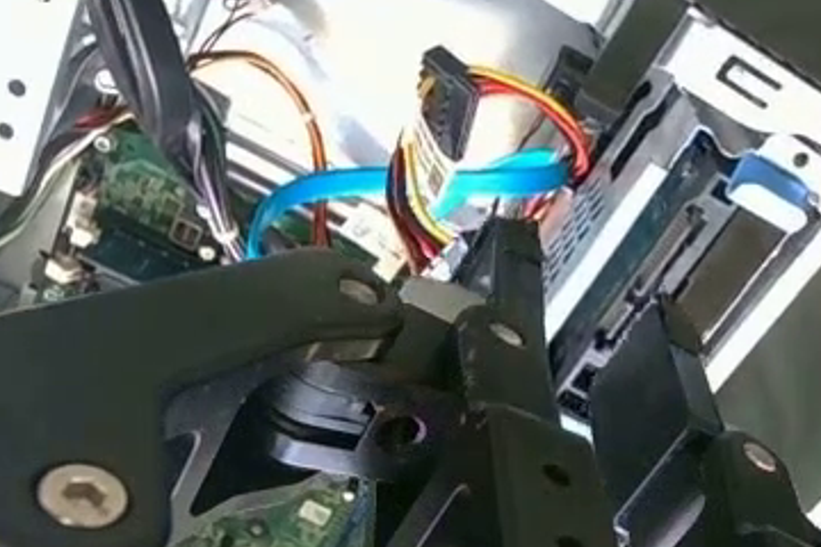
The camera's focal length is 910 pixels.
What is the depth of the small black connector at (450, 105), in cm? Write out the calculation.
Physical size: about 2.4 cm
Edges: (450, 53), (450, 158)
Size in the image = 158 - 53 = 105 px
Distance from the camera = focal length * physical size / size in the image = 910 * 2.4 / 105 = 20.8 cm
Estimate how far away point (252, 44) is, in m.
0.323
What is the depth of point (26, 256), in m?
0.366
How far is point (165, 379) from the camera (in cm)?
8.1
